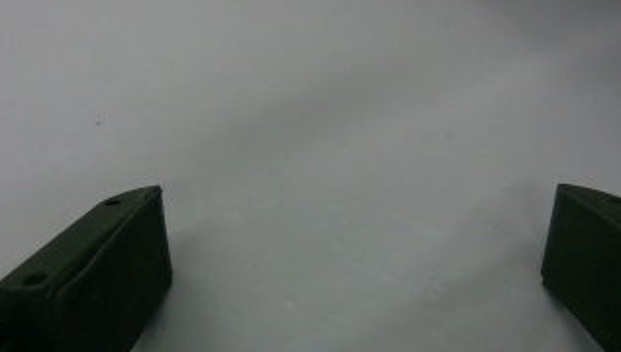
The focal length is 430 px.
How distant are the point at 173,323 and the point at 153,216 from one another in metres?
0.029

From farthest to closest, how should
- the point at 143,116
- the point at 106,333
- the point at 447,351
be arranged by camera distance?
1. the point at 143,116
2. the point at 447,351
3. the point at 106,333

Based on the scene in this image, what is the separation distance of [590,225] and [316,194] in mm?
61

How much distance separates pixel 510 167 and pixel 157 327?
0.320ft

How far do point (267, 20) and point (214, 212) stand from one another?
2.73 inches

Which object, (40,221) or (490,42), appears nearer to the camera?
(40,221)

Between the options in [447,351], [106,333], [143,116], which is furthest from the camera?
[143,116]

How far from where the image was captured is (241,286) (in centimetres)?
10.0

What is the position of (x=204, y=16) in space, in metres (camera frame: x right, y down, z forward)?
(-0.035, -0.053, 0.142)

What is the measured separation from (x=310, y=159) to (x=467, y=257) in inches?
1.86

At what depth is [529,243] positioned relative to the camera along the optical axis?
10.4cm

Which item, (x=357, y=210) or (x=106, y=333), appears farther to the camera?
(x=357, y=210)

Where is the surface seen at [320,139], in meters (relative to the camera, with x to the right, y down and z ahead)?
(0.003, -0.010, 0.119)

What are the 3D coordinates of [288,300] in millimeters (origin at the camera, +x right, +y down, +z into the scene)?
(-5, 29, 98)

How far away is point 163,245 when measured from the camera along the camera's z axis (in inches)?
3.44

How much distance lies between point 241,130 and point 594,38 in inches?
4.69

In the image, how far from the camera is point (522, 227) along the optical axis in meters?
0.106

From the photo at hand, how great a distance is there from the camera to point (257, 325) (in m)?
0.096

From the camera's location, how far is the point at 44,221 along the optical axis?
10.8cm

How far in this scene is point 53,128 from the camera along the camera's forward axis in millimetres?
121

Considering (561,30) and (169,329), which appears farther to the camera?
(561,30)

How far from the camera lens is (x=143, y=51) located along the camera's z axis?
5.29 inches

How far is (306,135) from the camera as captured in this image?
11.9cm
